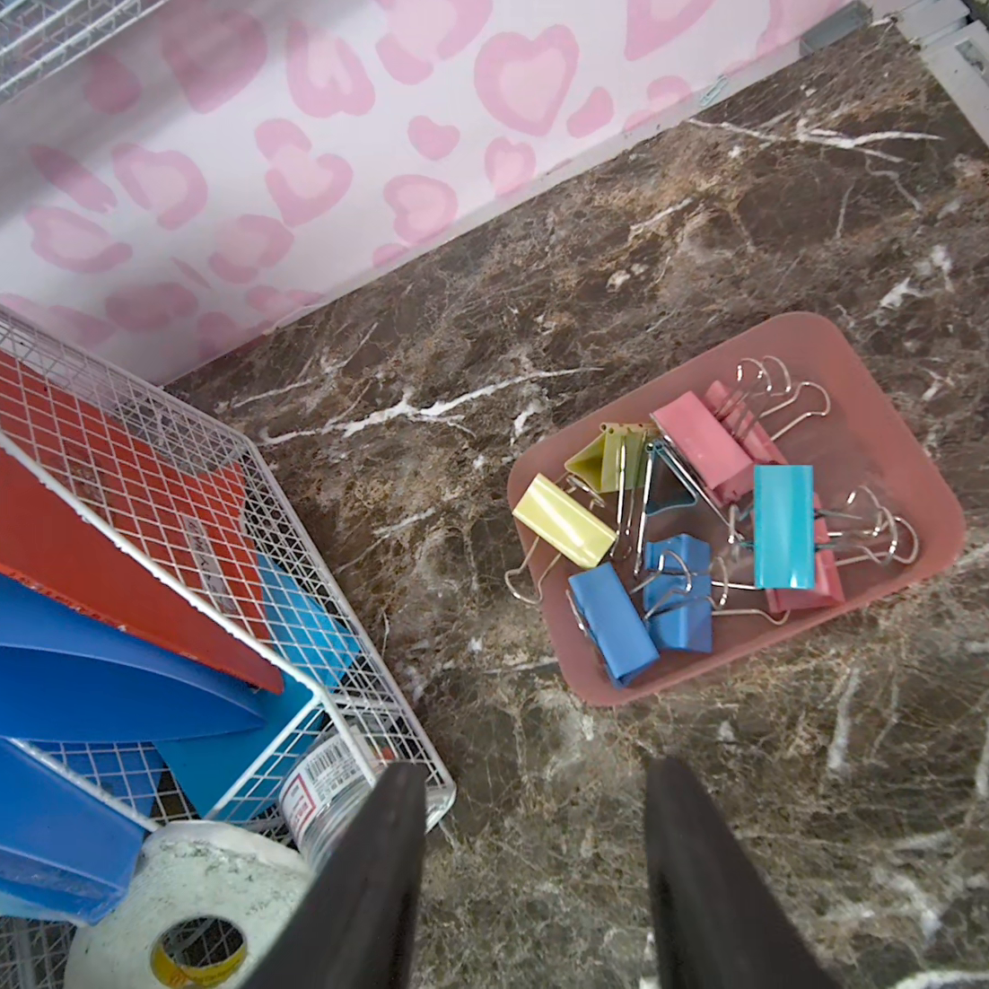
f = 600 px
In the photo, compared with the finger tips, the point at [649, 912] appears lower.
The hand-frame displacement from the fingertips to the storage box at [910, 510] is 17.4 cm to the right, 5.7 cm down and 17.5 cm forward.
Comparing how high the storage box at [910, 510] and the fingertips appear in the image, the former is higher.
